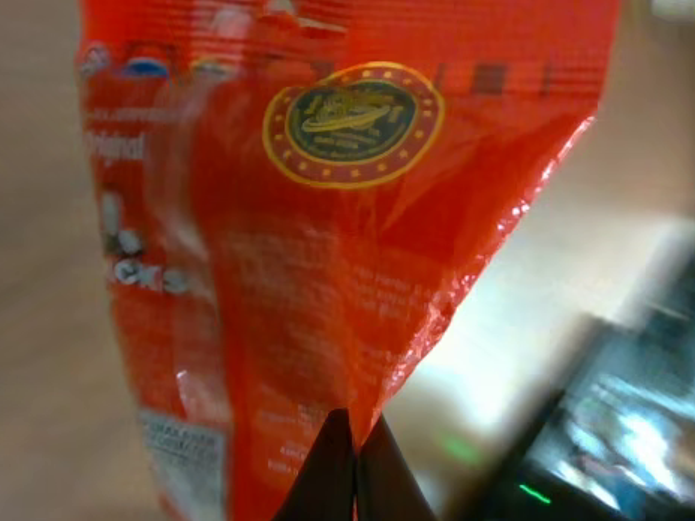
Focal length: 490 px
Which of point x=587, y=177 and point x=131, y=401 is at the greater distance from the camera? Point x=587, y=177
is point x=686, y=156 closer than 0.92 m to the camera Yes
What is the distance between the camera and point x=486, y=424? ~0.378 m
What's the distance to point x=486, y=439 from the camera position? ~0.382 m
